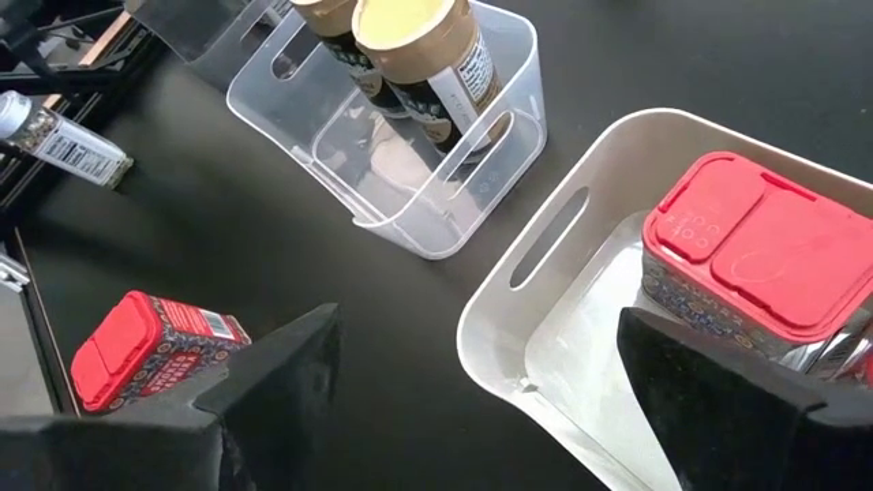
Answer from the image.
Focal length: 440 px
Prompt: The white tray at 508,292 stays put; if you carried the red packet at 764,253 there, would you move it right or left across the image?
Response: left

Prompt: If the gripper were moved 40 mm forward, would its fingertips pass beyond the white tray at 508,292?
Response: no

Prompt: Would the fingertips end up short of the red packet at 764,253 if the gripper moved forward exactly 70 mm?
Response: no

